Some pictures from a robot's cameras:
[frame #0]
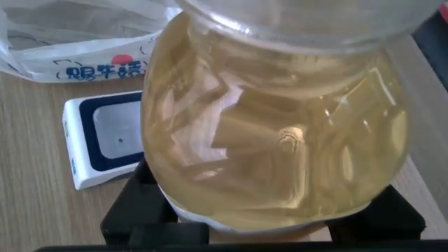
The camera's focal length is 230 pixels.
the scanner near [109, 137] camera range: 26.1 cm
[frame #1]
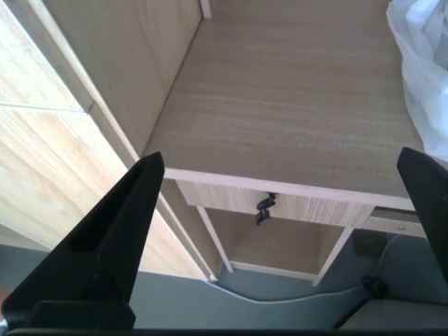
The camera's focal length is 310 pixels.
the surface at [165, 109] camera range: 45.5 cm
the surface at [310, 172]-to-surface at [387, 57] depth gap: 9.9 cm
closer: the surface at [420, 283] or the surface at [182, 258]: the surface at [182, 258]
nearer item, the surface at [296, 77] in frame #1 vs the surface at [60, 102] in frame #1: the surface at [60, 102] in frame #1
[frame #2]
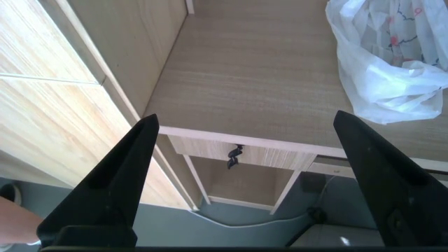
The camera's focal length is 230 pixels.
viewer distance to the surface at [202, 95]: 42.2 cm
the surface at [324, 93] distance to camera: 41.5 cm
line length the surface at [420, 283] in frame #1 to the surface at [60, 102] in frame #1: 105.9 cm
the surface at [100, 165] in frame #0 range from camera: 24.7 cm
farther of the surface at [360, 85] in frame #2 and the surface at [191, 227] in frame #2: the surface at [191, 227] in frame #2
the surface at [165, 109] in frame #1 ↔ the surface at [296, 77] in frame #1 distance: 20.3 cm
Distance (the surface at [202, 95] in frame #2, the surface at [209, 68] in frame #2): 7.1 cm
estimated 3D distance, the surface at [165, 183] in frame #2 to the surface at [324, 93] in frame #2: 46.2 cm
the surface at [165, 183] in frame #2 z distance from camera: 63.8 cm
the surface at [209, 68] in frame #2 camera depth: 45.8 cm
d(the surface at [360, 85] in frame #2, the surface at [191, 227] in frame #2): 84.8 cm
